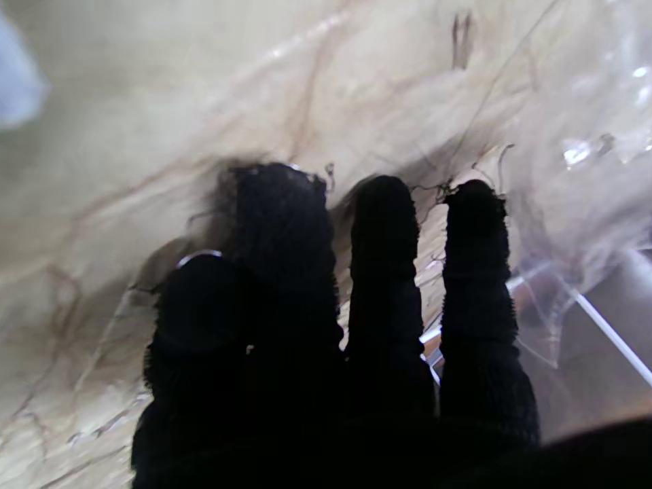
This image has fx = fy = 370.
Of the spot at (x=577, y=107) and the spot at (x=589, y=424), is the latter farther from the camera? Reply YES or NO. YES
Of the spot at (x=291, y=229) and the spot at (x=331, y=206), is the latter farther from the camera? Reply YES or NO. YES
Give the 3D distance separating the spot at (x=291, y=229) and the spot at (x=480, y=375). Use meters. 0.065 m
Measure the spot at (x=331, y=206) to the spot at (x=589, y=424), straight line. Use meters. 0.422 m
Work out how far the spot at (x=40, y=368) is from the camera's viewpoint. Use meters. 0.097 m
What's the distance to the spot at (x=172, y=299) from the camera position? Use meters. 0.083 m
